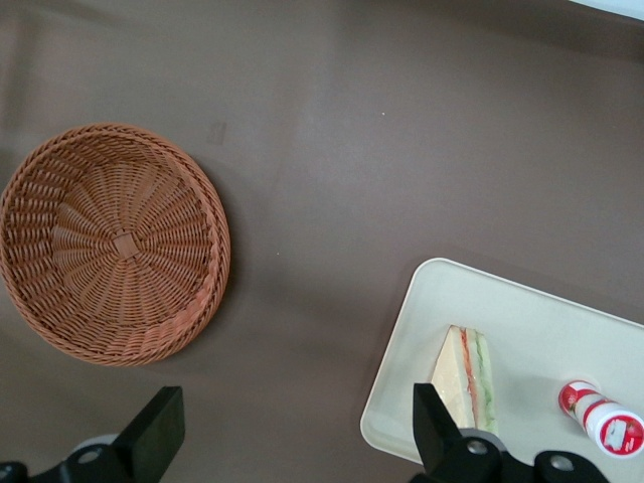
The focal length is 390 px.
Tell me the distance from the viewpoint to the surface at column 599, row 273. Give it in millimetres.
approx. 485 millimetres
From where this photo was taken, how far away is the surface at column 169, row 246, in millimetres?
approx. 506 millimetres
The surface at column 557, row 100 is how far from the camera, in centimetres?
approx. 47.3 centimetres
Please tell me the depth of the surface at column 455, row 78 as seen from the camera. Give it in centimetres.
approx. 47.9 centimetres
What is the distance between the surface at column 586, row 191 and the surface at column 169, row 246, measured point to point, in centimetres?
approx. 52.9 centimetres
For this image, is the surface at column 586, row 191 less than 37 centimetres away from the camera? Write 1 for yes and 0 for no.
0
